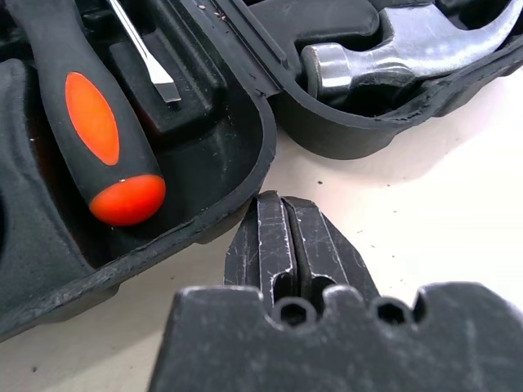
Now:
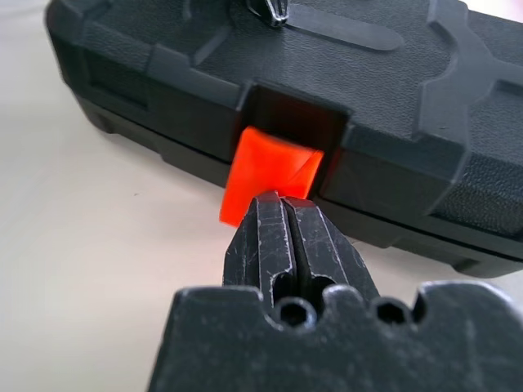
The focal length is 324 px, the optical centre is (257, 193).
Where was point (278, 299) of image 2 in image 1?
on the gripper
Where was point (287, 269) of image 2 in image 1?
on the gripper
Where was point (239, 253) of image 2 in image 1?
on the gripper
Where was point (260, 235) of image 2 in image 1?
on the gripper
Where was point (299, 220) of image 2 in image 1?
on the gripper
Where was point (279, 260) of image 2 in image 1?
on the gripper
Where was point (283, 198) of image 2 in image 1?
on the gripper
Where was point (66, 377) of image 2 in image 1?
out of view
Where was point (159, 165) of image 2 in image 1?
out of view
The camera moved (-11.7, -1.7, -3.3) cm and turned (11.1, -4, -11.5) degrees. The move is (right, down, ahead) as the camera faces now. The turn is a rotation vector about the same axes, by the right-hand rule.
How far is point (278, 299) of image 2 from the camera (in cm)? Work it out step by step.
Same point in image 1: it moves with the camera, so can't triangulate
Estimated depth ≈ 6.2 cm
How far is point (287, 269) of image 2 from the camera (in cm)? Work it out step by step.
Same point in image 1: it moves with the camera, so can't triangulate
Estimated depth ≈ 6.3 cm
